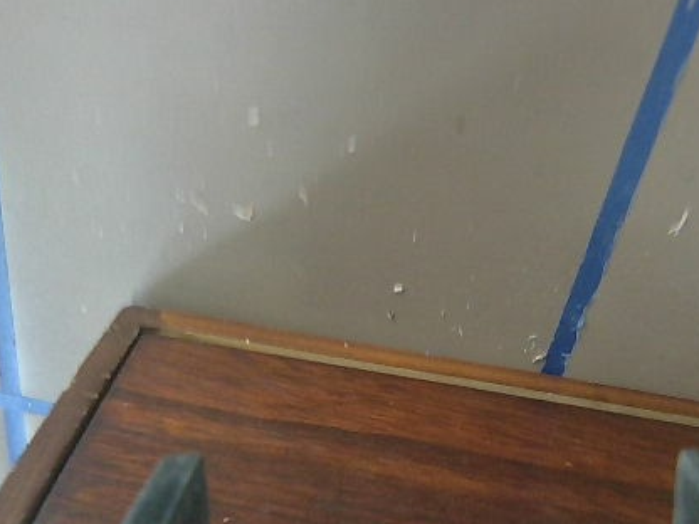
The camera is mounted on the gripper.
Of the pair the point at x=313, y=89 and the point at x=160, y=254, the one farther out is the point at x=160, y=254.
Of the pair the point at x=350, y=46 and the point at x=199, y=279, the one farther out is the point at x=199, y=279.
The distance between the lens and the point at x=570, y=494 is 10.9 inches.
In camera coordinates, the point at x=106, y=177 has a depth of 12.0 inches.
The distance from the camera to the point at x=432, y=197 is 11.3 inches.
Straight-line distance, the point at x=350, y=46 to the point at x=570, y=494: 6.9 inches.
